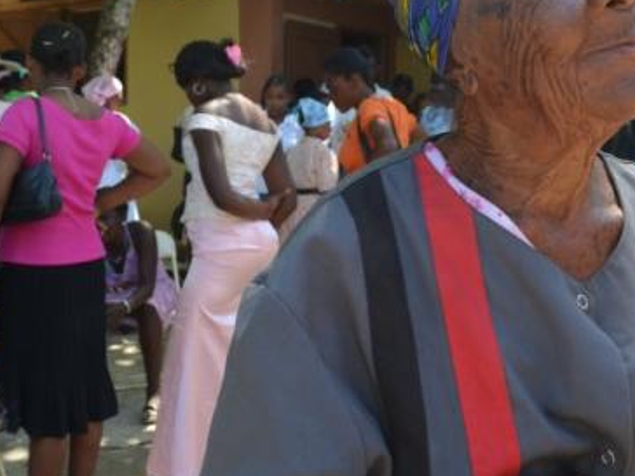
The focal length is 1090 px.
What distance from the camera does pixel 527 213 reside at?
1.40 metres

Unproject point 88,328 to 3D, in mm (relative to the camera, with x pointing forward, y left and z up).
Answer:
(4027, 851, -336)

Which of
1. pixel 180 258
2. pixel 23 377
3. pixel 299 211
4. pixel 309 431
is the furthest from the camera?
pixel 180 258

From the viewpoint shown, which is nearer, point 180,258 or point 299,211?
point 299,211

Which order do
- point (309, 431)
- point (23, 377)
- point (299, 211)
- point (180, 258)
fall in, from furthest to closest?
point (180, 258) > point (299, 211) > point (23, 377) > point (309, 431)

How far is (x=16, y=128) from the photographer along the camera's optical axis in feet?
12.5

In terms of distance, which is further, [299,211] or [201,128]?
[299,211]

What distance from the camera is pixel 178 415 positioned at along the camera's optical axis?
4462 millimetres

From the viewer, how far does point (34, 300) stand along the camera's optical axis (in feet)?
12.8

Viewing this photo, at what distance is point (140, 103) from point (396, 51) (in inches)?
136

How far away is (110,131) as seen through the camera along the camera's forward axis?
13.4ft

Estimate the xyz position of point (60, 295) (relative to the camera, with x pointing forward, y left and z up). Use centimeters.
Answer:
(394, 93, -21)

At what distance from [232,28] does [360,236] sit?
9.92 metres

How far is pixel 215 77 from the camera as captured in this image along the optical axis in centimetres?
455

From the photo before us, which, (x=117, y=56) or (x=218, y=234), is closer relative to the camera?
(x=218, y=234)

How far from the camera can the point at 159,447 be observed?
4506 millimetres

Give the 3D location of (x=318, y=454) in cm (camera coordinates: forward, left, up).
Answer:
(118, 0, -23)

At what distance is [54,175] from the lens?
385cm

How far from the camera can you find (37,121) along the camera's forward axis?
3.85 meters

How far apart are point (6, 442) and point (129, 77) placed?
7185mm

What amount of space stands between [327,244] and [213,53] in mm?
3411

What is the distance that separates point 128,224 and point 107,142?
1482mm

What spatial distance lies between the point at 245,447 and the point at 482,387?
27 cm
